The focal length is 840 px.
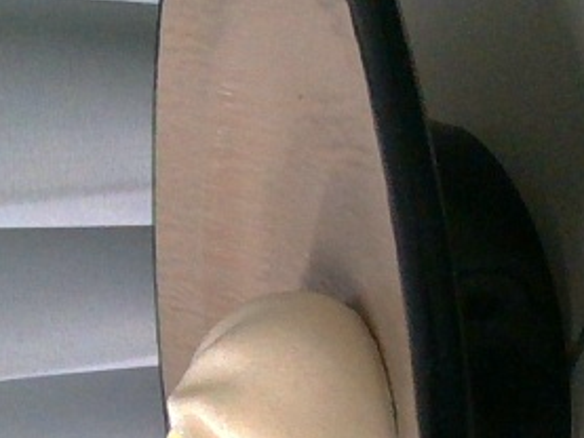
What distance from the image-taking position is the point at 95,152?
35.8 centimetres

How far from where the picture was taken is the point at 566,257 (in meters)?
0.14

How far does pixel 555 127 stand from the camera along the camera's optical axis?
0.15 m

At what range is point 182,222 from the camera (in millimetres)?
259

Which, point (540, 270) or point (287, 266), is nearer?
point (540, 270)

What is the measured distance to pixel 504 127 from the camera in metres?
0.16

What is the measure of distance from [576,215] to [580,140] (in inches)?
0.50

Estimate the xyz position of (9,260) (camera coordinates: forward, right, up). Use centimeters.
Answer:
(42.4, -13.8, -2.1)

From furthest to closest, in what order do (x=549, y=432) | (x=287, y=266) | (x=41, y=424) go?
(x=41, y=424) → (x=287, y=266) → (x=549, y=432)

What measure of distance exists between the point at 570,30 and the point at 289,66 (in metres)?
0.06

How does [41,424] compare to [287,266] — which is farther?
[41,424]

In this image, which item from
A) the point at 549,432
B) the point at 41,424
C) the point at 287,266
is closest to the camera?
the point at 549,432

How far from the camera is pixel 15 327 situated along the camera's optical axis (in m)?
0.43

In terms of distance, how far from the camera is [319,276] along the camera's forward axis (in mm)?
192

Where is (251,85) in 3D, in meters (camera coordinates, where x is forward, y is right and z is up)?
(0.203, -0.009, 0.031)

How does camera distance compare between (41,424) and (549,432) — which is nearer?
(549,432)

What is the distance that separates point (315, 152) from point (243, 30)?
0.115 ft

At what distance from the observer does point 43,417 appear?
0.53 m

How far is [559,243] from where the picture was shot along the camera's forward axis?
5.76 inches

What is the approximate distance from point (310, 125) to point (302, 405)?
63mm

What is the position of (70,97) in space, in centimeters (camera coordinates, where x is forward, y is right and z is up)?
(35.3, -8.8, 4.8)

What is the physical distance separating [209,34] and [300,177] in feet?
0.15

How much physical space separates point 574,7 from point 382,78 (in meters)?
0.08
